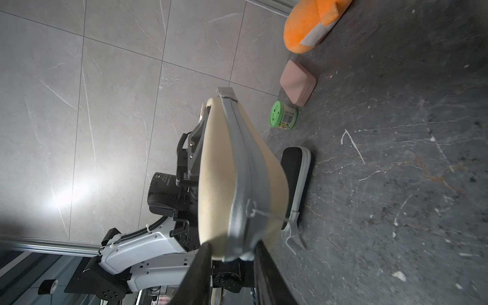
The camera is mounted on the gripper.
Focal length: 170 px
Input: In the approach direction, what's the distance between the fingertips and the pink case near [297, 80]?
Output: 398 millimeters
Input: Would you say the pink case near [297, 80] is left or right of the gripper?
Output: right
